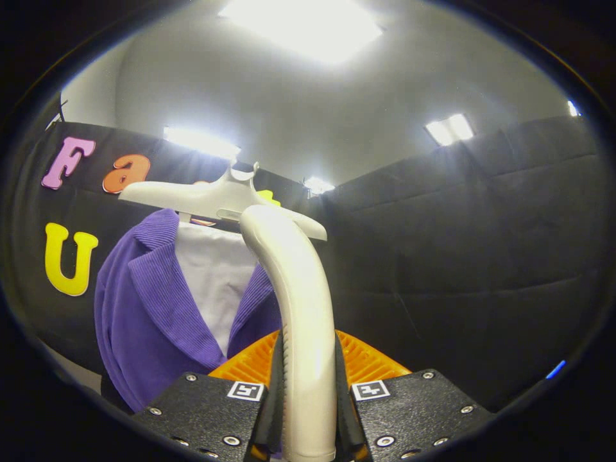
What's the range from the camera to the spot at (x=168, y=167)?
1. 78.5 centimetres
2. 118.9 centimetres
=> 1
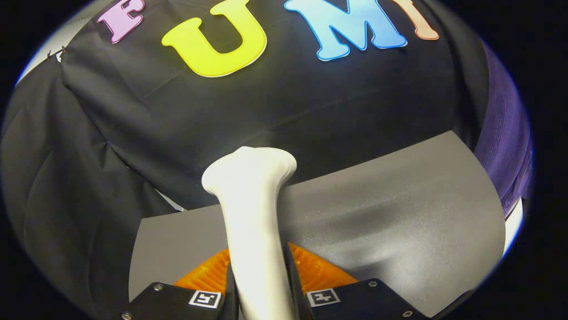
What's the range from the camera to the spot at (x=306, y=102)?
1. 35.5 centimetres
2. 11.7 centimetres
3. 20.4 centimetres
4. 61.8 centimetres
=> 4
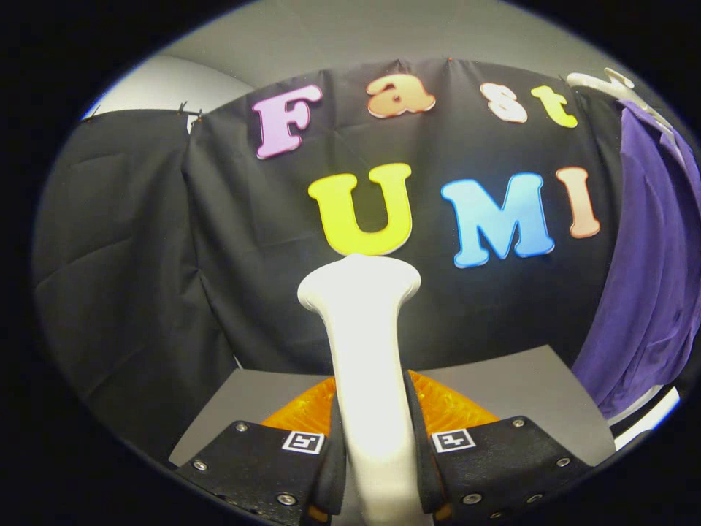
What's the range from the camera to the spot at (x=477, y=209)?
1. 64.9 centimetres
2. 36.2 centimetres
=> 1
